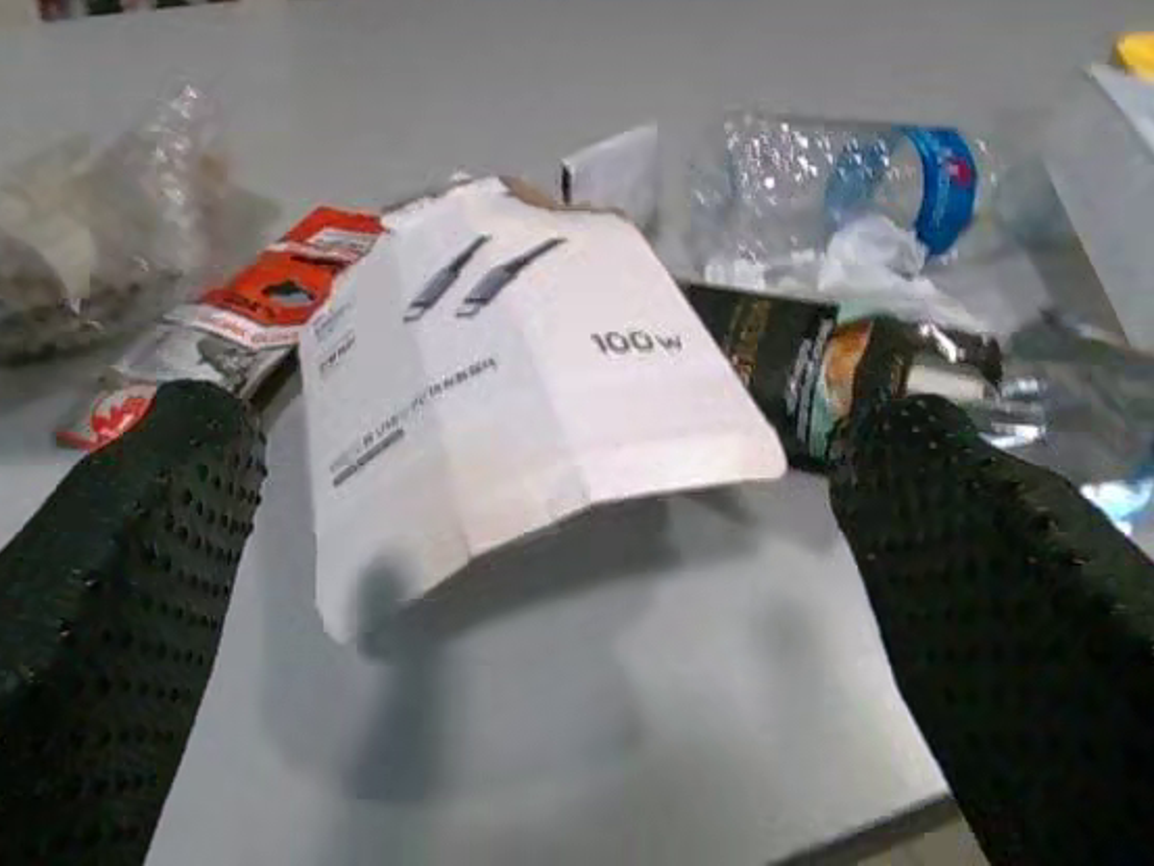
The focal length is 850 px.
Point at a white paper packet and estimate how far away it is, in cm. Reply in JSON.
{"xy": [520, 374], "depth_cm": 18.2}
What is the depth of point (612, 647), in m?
0.18
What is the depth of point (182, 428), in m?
0.08
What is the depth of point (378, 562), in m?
0.17
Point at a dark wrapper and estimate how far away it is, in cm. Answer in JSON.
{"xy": [825, 366], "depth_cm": 20.8}
